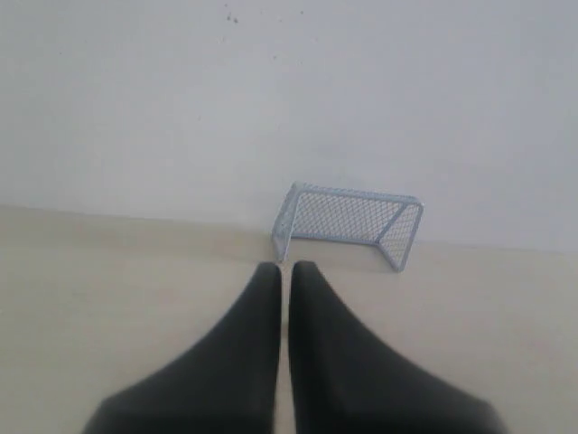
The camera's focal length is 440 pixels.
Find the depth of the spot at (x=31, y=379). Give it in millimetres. 388
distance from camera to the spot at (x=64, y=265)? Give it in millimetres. 550
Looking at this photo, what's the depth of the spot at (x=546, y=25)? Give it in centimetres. 68
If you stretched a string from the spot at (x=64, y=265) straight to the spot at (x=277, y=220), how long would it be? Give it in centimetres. 31
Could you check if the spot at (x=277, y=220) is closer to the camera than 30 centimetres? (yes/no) no
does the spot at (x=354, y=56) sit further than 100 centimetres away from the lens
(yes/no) no
